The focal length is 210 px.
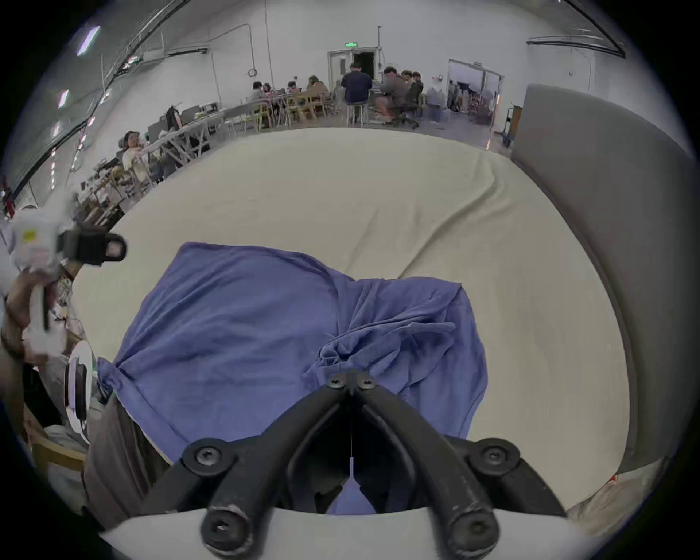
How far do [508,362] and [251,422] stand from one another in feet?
1.083

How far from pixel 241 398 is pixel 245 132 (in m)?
5.818

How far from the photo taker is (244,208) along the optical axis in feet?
1.518

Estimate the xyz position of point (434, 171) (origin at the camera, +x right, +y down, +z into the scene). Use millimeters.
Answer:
(272, -352, 575)

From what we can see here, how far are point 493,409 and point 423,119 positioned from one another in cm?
600.7

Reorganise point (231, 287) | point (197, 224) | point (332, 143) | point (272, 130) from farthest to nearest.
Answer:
point (272, 130) > point (332, 143) > point (197, 224) > point (231, 287)

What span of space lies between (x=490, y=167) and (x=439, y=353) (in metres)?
0.860

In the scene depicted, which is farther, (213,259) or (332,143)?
(332,143)

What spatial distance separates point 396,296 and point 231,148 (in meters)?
1.340

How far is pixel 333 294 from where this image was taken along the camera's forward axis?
28.7cm

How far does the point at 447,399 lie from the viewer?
0.636 ft

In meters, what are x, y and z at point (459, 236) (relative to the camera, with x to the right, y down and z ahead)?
(0.216, -0.085, 0.367)

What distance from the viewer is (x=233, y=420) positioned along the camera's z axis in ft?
0.595

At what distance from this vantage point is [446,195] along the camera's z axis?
1.539 ft

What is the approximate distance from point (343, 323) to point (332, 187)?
1.241ft

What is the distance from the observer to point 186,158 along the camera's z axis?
3.286 ft

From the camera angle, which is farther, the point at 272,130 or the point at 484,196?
the point at 272,130

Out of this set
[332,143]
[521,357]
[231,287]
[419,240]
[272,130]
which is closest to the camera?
[521,357]

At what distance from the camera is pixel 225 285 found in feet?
1.000

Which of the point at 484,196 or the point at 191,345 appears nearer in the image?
the point at 191,345

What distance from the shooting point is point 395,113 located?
3.112 metres

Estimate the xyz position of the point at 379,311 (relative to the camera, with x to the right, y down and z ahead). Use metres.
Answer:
(0.039, 0.041, 0.264)

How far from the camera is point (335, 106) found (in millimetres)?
4339
